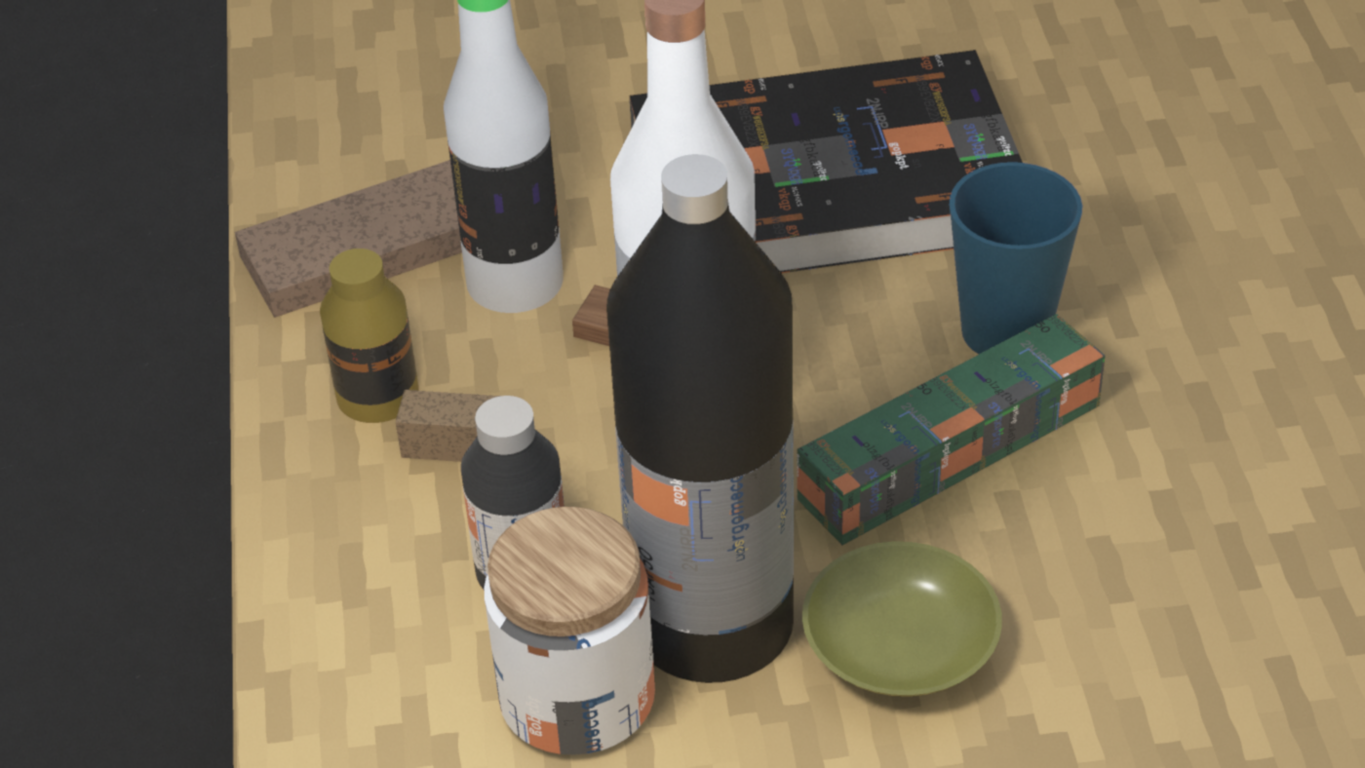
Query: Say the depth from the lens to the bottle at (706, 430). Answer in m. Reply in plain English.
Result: Approximately 1.18 m.
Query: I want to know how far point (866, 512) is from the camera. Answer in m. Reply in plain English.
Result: I'd estimate 1.37 m.
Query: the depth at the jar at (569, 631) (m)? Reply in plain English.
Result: I'd estimate 1.21 m.
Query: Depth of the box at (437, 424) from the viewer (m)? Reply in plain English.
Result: That's 1.41 m.
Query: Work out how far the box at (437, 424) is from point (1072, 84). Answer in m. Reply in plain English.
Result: Looks like 0.52 m.
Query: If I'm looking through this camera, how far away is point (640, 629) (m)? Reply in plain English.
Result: Somewhere near 1.24 m.
